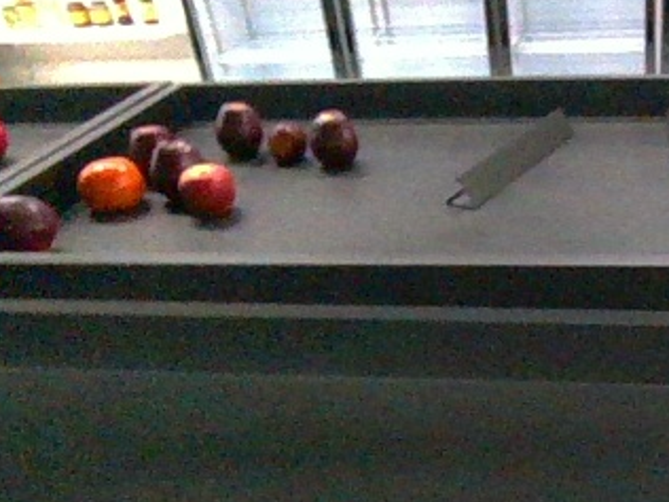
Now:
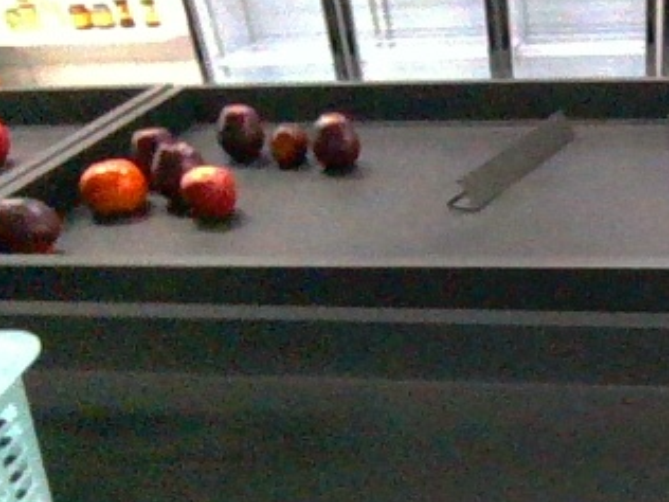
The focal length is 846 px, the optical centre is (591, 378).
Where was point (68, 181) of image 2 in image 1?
[67, 178]
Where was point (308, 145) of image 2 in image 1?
[306, 142]
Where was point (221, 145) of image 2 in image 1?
[220, 142]
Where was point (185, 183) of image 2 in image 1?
[183, 180]
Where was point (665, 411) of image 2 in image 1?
[665, 409]
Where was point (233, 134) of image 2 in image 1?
[232, 132]
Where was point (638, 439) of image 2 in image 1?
[637, 437]
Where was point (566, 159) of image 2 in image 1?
[565, 157]
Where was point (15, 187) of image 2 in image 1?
[13, 185]
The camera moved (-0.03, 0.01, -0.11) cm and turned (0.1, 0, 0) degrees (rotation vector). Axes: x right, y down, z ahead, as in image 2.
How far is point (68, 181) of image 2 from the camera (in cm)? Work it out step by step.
In image 1: (67, 178)
Lens distortion: too large to triangulate
Estimated depth ≈ 126.0 cm
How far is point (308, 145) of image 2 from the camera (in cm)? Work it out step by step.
In image 1: (306, 142)
Lens distortion: small
With the camera's turn undone = (306, 142) rotated by (-0.1, 0, 0) degrees = (306, 144)
Shift in x = 306 - 308 = -2 px, too small to triangulate
Estimated depth ≈ 139.6 cm
